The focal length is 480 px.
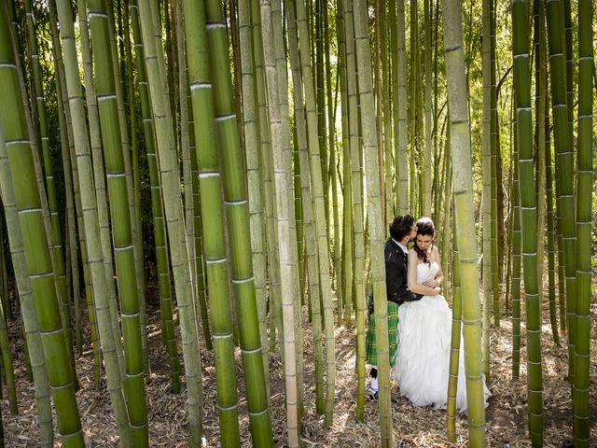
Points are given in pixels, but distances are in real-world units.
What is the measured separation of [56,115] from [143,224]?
4.36ft

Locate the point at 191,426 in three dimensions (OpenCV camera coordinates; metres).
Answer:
(-0.43, 0.81, 1.94)

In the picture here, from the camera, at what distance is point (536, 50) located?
98.4 inches

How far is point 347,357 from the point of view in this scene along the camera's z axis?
11.3 feet

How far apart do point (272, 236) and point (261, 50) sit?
844 millimetres

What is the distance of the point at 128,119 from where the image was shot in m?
4.64

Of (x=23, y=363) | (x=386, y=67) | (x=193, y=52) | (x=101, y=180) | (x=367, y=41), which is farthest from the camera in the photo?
(x=23, y=363)

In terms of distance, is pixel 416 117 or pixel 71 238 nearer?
pixel 71 238

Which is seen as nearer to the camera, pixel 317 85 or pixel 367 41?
pixel 367 41

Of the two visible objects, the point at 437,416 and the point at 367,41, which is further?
the point at 437,416

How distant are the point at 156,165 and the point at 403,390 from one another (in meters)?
1.85

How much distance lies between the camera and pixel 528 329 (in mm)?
1981

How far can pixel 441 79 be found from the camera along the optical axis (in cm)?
479

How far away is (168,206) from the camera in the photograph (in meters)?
1.69

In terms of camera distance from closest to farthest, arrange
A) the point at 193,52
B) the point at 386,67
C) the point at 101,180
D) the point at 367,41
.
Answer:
the point at 193,52
the point at 367,41
the point at 101,180
the point at 386,67

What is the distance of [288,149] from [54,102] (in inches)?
136

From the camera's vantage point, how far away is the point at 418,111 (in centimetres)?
353

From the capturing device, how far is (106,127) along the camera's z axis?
124 centimetres

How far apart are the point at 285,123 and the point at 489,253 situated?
132 centimetres

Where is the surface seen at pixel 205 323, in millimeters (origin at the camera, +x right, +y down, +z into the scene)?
(-661, 708, 3432)

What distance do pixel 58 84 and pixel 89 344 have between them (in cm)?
206

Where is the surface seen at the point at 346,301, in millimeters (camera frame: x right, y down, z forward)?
(384, 622, 3848)

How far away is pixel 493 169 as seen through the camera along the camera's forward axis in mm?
3111
